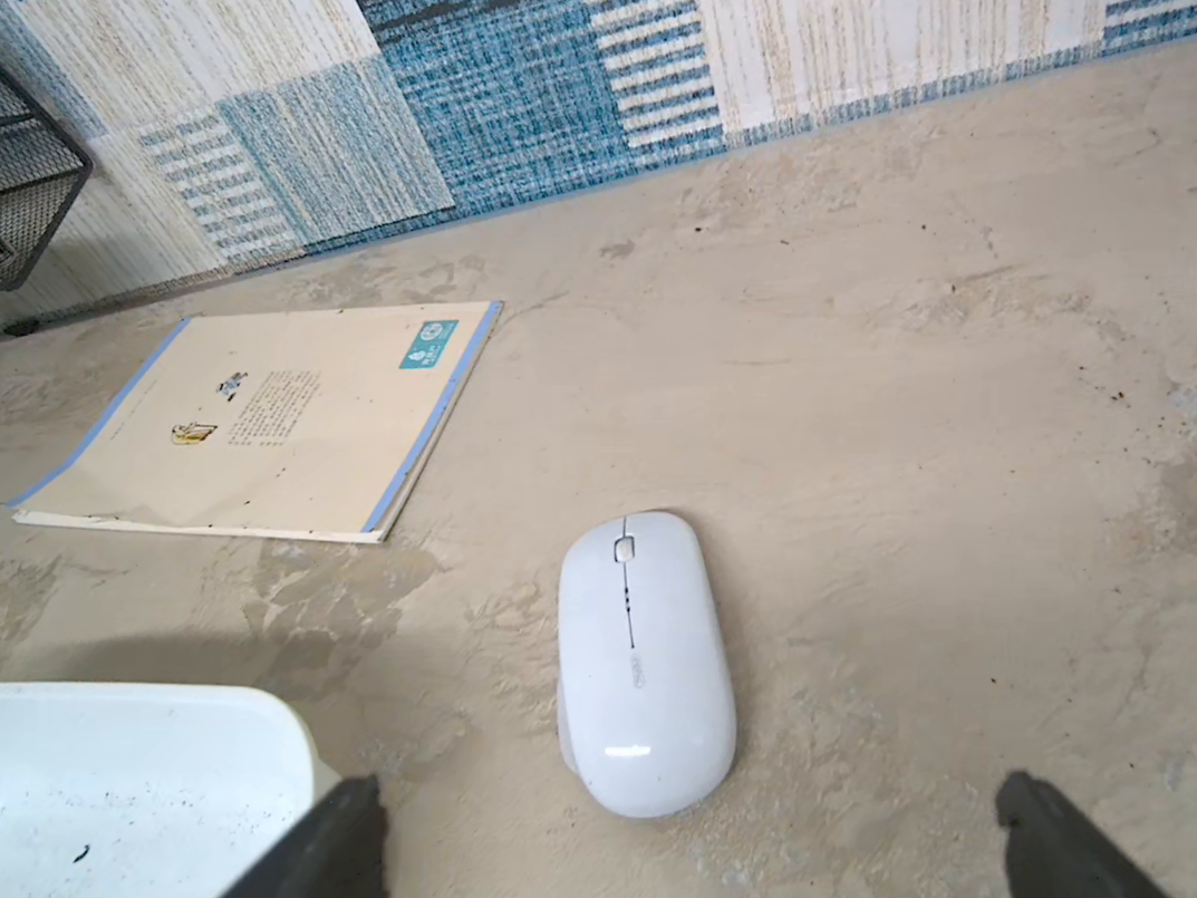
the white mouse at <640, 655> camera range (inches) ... 10.4
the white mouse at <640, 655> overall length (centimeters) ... 10.7
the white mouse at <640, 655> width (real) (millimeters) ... 59
